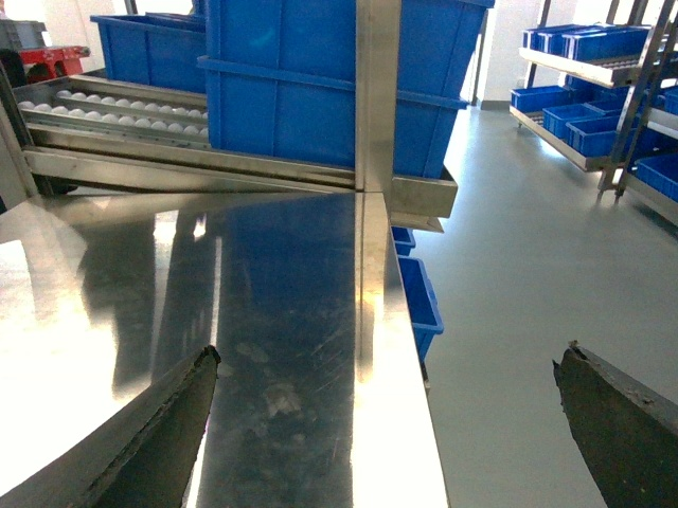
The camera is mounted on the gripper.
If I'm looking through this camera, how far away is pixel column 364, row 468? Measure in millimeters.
About 300 mm

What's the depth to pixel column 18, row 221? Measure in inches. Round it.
About 26 in

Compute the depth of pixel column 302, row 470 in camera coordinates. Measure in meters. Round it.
About 0.30 m

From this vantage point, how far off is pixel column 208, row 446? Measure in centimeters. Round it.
About 31 cm

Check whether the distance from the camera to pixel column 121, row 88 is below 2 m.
Yes

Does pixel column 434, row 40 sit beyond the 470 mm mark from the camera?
Yes

